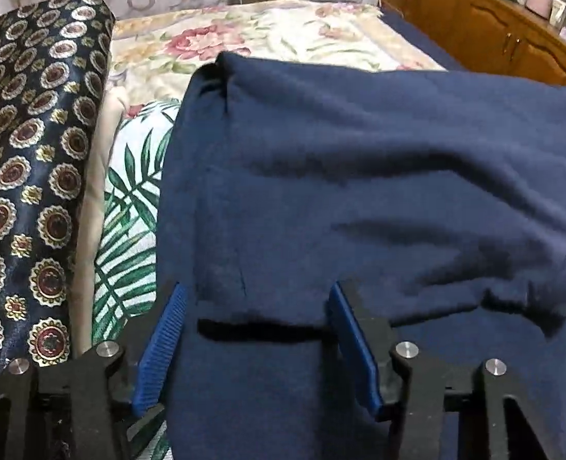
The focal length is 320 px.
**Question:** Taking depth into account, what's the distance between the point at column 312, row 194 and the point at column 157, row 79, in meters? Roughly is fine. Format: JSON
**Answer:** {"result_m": 0.65}

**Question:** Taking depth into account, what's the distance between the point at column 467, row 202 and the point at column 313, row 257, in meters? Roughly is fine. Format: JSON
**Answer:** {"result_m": 0.09}

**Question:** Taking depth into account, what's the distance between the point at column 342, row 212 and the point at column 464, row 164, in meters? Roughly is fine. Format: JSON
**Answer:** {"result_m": 0.08}

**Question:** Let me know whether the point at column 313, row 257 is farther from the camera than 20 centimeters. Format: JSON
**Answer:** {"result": false}

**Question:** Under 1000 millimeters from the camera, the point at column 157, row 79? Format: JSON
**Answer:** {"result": true}

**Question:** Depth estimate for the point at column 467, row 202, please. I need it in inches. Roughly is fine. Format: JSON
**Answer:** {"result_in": 6}

